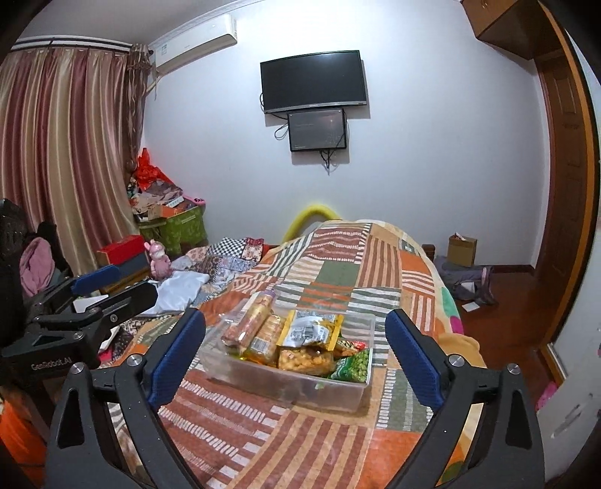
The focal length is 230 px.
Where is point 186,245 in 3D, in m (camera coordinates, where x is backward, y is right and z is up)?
(-1.416, -0.707, 0.030)

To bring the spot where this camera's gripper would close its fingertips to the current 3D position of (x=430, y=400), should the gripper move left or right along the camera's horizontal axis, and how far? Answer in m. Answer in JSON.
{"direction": "right", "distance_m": 0.047}

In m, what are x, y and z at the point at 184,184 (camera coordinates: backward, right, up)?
(-1.916, -1.007, 0.599)

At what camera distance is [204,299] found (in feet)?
2.873

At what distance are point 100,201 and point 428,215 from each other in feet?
8.347

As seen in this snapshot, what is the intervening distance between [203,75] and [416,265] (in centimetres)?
210.2

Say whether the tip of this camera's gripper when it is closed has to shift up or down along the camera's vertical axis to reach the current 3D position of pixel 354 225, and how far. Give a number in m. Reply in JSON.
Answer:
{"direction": "up", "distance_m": 0.127}

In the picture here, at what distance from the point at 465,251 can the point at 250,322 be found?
1.495 meters

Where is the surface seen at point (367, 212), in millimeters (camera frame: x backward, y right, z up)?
(-1633, 542, 273)

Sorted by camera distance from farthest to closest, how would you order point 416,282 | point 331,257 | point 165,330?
point 331,257 → point 416,282 → point 165,330

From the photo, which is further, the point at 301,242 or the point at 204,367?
the point at 301,242

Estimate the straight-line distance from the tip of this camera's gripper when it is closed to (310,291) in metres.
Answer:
0.462

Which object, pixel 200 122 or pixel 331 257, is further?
pixel 200 122

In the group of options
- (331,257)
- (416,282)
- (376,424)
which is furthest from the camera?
(331,257)

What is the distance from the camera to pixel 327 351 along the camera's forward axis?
0.281 meters

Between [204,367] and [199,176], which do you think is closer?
[204,367]

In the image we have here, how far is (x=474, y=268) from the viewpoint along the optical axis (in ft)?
3.958

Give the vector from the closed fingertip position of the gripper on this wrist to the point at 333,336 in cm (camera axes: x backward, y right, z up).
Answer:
(-16.0, 5.1, -7.8)

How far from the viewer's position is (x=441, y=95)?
1.132 m

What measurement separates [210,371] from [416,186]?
1657 mm

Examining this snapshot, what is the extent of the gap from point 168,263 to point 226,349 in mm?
1040

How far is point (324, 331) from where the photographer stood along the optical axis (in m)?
0.289

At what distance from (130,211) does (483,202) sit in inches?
111.81

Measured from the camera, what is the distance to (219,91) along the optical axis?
1.515 meters

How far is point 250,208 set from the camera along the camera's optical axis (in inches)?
73.05

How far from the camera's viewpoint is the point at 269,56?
1.318 m

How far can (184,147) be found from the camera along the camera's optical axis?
5.823 ft
